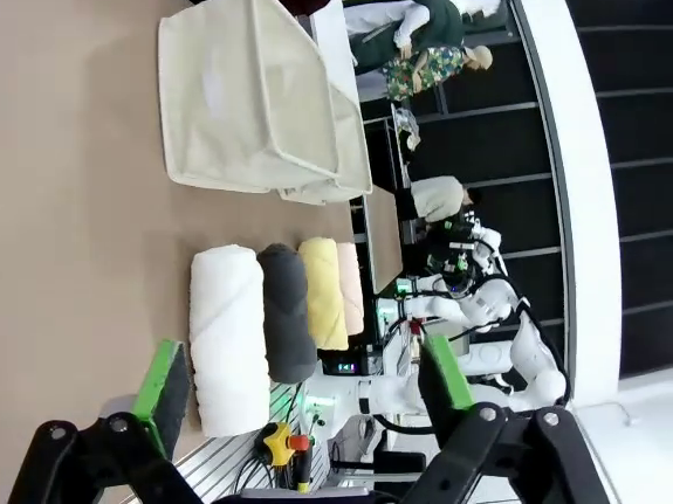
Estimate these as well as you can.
Estimate the true distance between the rounded pale pink towel at column 351, row 255 and the white towel at column 226, row 305. Roughly is fine.
Around 22 in.
What does the white towel at column 226, row 305 measure across? Roughly is fine.
Around 3 in.
